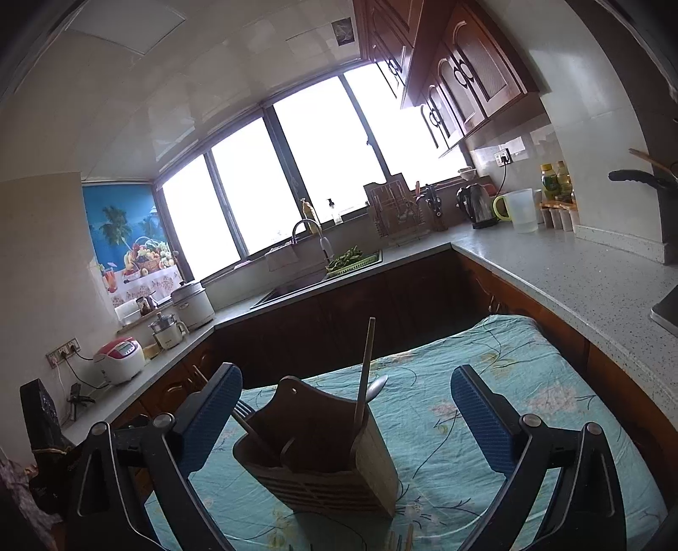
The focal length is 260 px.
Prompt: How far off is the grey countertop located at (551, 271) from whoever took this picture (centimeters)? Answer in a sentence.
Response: The grey countertop located at (551, 271) lies at roughly 43 cm from the camera.

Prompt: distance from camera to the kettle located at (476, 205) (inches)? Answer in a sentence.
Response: The camera sees the kettle located at (476, 205) at a depth of 42 in.

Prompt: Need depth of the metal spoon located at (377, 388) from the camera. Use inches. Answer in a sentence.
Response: The metal spoon located at (377, 388) lies at roughly 8 in from the camera.

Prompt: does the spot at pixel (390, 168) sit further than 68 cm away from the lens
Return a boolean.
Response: true

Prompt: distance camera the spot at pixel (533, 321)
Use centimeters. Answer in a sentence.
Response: The z-distance from the camera to the spot at pixel (533, 321) is 42 cm.

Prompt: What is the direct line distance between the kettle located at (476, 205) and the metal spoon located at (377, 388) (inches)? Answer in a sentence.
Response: Taking depth into account, the kettle located at (476, 205) and the metal spoon located at (377, 388) are 45 in apart.

